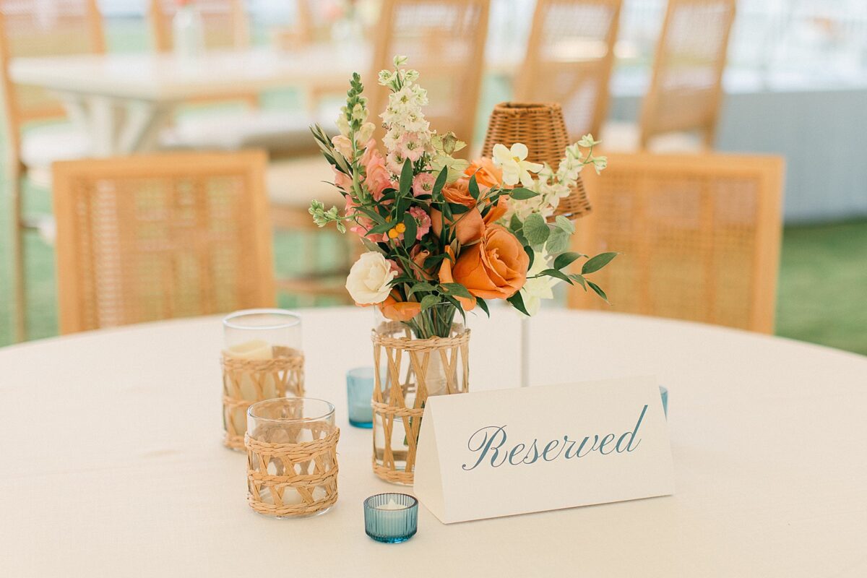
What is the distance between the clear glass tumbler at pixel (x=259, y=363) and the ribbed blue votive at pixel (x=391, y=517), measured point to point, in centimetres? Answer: My estimate is 29.6 cm.
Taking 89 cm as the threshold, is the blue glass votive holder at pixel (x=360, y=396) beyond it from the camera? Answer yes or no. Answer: yes
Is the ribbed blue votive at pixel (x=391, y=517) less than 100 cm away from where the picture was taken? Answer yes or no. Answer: no
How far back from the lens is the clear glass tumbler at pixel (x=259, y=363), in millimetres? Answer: The clear glass tumbler at pixel (x=259, y=363) sits about 1666 mm away.
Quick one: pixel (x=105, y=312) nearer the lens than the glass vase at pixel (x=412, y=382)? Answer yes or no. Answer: no
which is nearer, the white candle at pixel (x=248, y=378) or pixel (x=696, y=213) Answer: Going with the white candle at pixel (x=248, y=378).
